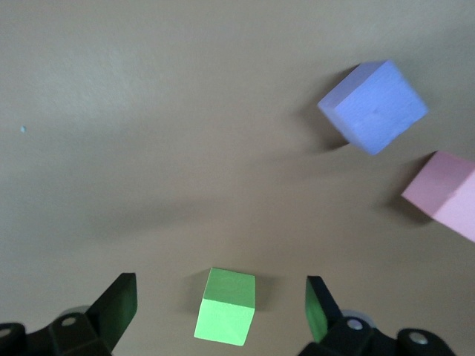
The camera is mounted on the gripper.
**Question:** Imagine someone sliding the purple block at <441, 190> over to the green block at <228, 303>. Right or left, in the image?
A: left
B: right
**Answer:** A

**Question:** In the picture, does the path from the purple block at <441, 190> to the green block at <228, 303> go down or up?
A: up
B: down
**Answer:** B

